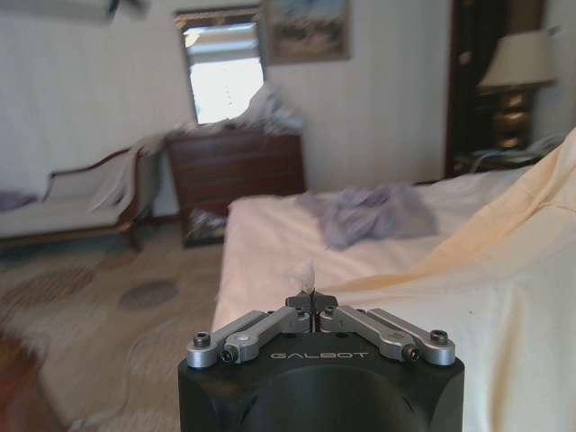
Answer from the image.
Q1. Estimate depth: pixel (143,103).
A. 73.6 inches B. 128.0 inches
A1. B.

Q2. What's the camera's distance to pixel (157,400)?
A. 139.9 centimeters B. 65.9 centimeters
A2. A.

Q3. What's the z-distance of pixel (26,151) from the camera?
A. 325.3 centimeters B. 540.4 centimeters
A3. A.

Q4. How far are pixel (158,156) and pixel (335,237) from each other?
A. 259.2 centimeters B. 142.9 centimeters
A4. A.

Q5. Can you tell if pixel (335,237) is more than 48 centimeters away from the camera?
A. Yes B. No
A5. A.

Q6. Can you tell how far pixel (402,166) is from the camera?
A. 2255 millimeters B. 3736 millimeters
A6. B.

